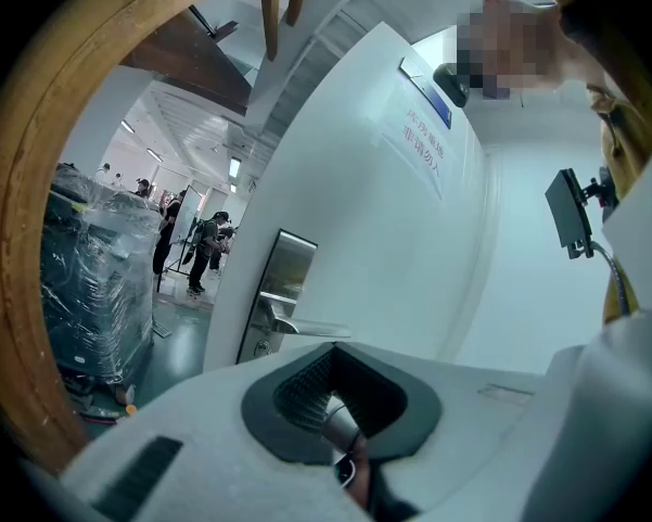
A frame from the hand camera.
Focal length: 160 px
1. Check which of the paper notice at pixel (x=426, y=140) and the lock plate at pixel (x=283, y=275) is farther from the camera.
The paper notice
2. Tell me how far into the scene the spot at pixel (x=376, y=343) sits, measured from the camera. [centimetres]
39.6 cm
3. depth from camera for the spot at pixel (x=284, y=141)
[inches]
9.3 in
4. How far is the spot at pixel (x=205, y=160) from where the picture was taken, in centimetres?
200.8 cm
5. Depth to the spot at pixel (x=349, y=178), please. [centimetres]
29.7 cm
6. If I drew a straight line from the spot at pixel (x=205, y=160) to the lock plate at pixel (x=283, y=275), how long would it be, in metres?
3.000 m
